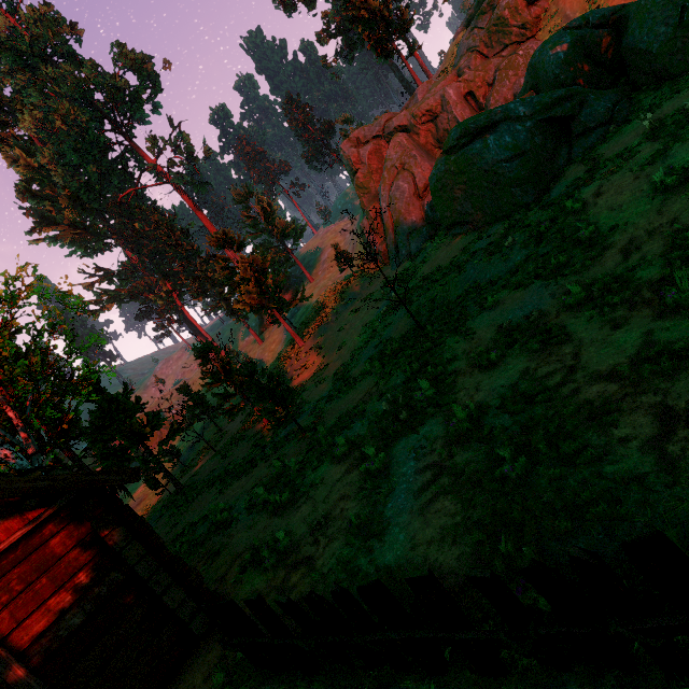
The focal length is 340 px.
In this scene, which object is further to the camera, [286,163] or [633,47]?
[286,163]

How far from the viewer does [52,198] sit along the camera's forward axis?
5238cm

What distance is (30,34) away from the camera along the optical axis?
45.8 m

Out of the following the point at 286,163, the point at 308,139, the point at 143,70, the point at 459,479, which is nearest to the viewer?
the point at 459,479

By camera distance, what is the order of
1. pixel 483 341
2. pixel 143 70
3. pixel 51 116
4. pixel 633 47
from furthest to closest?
pixel 143 70
pixel 51 116
pixel 633 47
pixel 483 341

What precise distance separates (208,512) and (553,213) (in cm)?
1636

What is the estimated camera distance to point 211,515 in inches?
470

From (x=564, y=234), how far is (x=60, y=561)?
49.2 feet

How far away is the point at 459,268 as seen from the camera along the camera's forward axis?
15.2 m

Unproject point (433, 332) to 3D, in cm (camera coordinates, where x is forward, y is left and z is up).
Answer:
(1280, -330, 46)

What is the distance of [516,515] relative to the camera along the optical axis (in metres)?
4.38

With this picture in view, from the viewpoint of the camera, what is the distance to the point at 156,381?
63938 millimetres

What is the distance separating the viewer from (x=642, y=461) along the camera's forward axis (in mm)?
4035

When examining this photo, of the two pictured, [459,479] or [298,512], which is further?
[298,512]

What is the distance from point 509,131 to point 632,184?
789 centimetres

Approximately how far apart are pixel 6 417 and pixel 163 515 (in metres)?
12.6

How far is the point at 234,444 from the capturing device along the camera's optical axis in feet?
72.9

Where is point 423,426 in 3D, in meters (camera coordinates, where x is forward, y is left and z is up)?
(8.09, -1.86, -1.93)

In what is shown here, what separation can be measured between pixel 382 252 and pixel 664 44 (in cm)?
1915

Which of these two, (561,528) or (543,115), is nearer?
(561,528)

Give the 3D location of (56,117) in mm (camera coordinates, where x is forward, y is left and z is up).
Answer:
(41344, 34561, 27196)

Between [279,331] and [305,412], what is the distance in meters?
33.7

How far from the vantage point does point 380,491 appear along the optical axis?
697 centimetres
